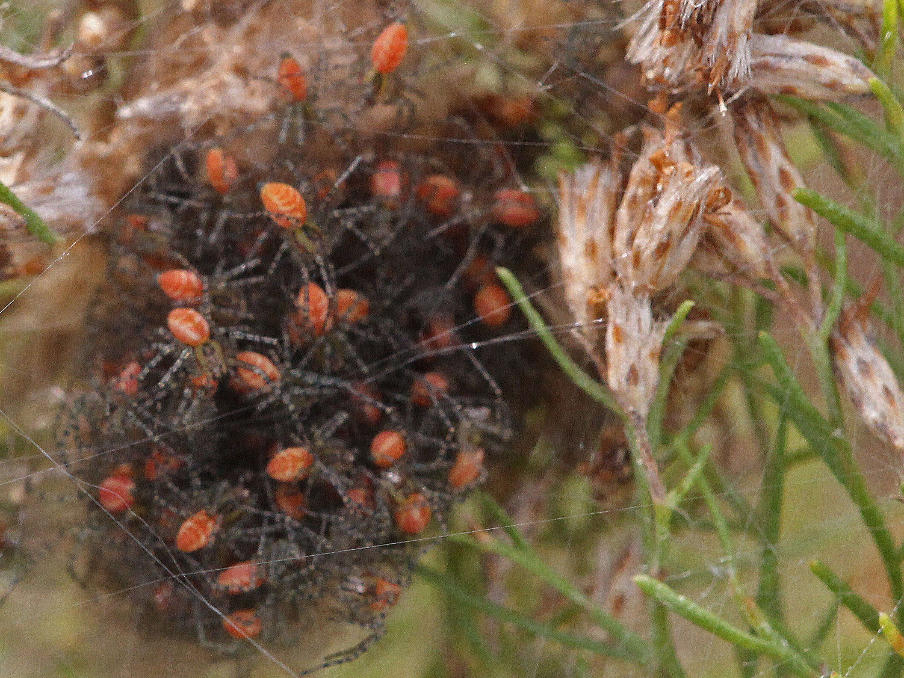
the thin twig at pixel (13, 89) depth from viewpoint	55 mm
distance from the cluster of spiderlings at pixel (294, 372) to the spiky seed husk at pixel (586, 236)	15 mm
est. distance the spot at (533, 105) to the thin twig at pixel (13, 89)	26 mm
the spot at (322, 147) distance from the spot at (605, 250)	16 mm
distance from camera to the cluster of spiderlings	55 mm
